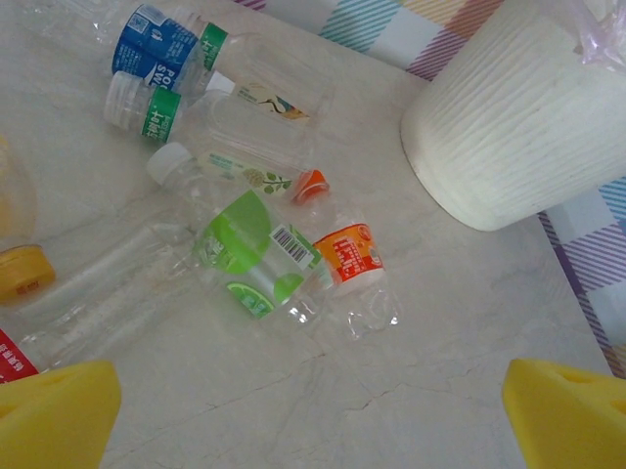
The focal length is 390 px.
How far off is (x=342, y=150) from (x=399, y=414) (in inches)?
10.93

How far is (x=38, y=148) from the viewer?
26.6 cm

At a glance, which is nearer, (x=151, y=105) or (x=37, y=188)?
(x=37, y=188)

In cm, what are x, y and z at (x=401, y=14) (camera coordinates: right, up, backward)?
(13.2, 31.2, -53.5)

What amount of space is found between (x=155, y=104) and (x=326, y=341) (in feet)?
0.742

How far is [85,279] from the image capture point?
219 mm

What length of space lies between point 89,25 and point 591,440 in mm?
355

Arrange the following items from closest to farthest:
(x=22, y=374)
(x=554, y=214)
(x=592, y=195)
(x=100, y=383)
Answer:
(x=100, y=383), (x=22, y=374), (x=592, y=195), (x=554, y=214)

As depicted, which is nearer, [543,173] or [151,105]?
[151,105]

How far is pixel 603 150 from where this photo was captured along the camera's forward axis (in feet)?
1.196

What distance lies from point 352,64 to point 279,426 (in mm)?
471

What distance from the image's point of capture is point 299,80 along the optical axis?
0.380m

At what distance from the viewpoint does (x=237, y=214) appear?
0.851ft

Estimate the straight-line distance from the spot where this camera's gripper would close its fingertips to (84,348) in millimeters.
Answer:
180

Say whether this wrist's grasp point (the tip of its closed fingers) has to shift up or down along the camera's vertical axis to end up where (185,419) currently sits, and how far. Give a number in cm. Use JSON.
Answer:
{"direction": "down", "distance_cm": 8.0}

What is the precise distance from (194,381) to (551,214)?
0.685 metres

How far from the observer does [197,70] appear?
31.2 cm

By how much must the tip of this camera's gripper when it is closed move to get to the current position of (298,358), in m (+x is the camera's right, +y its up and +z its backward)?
(-0.007, -0.060, -0.205)

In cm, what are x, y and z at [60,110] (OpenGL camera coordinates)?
(-18.6, 9.4, -28.6)

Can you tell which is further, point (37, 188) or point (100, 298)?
point (37, 188)

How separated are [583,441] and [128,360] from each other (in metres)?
0.237

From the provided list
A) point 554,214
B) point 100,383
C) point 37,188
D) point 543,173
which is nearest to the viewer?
point 100,383

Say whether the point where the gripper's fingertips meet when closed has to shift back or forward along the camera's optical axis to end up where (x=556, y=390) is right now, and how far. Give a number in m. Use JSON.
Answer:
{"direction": "back", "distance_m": 0.018}

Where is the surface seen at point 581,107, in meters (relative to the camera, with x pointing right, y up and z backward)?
(0.248, 0.116, -0.344)

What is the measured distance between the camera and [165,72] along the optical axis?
296 mm

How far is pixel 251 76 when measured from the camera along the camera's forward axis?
1.168 ft

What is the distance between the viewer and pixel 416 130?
1.610 feet
